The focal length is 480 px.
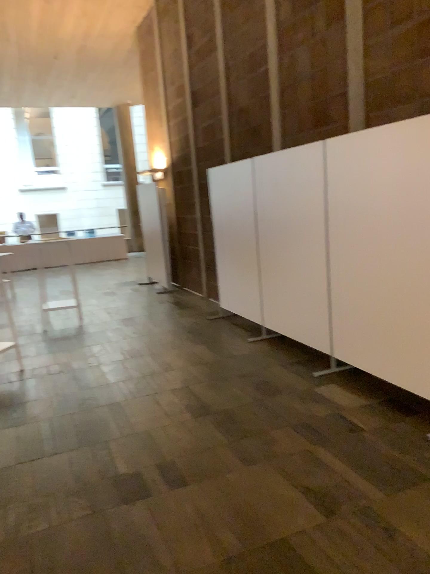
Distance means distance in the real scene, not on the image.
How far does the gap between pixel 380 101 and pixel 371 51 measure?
1.21 ft

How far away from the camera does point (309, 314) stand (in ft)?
14.2

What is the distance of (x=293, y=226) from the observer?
4.34 meters

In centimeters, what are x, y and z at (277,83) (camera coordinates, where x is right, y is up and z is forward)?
(61, 198, 468)

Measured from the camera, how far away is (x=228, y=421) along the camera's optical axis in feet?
11.0

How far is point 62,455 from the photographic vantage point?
308 centimetres

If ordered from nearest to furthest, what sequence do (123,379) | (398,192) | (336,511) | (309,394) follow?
(336,511)
(398,192)
(309,394)
(123,379)

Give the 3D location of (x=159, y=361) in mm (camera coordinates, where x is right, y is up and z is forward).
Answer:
(-563, -748, 4727)

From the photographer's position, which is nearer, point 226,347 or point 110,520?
point 110,520

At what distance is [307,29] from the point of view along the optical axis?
4.15 metres

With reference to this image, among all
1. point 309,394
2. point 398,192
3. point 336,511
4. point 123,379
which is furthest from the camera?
point 123,379

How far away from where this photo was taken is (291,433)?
3113 mm

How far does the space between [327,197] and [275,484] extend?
224 cm

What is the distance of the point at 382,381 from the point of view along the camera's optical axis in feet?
11.9

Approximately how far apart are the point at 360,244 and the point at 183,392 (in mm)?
1822

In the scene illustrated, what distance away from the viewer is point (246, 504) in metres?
2.42

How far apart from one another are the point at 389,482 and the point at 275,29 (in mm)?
4077

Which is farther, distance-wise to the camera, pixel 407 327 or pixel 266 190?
pixel 266 190

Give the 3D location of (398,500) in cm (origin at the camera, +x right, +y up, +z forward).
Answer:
(91, -107, 238)

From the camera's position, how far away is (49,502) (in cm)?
258

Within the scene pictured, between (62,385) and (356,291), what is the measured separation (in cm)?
267

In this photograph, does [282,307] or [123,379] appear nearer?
[123,379]

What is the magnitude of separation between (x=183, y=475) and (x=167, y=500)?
0.23 meters
